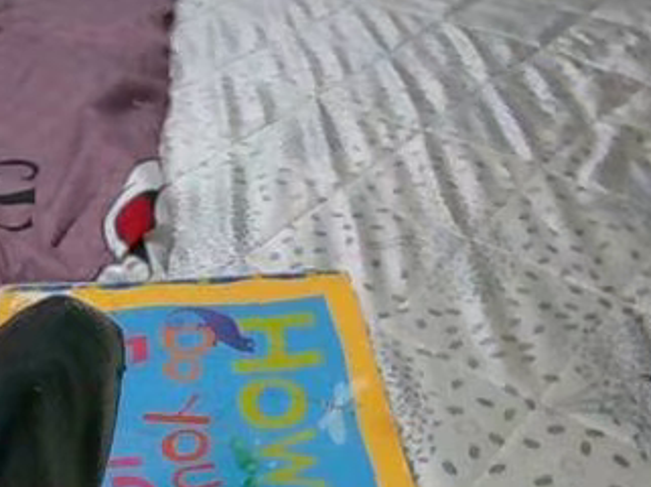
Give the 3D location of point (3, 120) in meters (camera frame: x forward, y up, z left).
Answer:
(0.570, 0.083, 0.220)

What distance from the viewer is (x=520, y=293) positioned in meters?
0.462

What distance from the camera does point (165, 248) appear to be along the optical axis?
48.2 cm

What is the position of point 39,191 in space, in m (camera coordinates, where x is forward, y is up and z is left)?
(0.495, 0.030, 0.170)

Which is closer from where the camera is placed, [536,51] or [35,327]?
[35,327]

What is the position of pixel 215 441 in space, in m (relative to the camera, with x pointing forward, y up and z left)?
(0.362, -0.088, 0.049)

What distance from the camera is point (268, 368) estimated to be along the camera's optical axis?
398 mm

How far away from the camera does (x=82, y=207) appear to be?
482 mm

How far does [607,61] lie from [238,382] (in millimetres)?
474

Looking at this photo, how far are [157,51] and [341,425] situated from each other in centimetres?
38.9

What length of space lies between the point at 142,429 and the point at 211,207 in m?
0.192

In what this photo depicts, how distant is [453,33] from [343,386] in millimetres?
445

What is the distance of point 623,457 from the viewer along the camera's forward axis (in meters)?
0.371

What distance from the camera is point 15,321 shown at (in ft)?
0.290

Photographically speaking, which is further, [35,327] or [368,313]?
[368,313]

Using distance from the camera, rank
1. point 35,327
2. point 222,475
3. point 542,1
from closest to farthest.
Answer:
point 35,327, point 222,475, point 542,1

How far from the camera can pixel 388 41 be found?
28.74 inches

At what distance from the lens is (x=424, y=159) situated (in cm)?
57.3

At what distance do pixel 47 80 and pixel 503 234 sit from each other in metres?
0.347

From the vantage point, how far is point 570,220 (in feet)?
1.699

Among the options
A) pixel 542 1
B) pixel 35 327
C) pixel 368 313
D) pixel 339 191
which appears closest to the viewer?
pixel 35 327

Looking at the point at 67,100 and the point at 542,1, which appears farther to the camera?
the point at 542,1

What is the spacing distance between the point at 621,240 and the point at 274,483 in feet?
0.905
